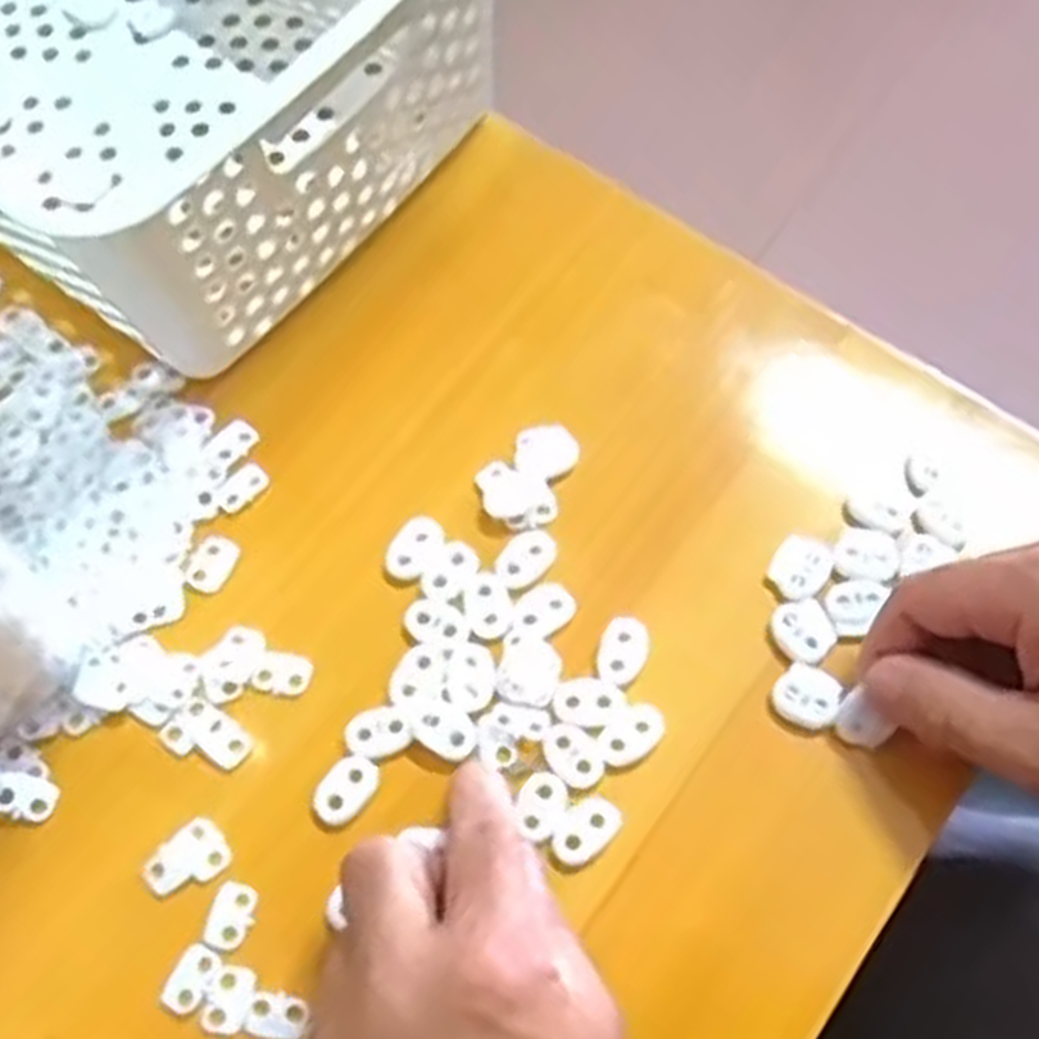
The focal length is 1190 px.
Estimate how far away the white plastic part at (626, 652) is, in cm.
40.3
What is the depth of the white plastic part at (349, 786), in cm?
38.6
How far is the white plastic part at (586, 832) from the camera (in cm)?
37.6
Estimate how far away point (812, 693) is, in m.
0.395
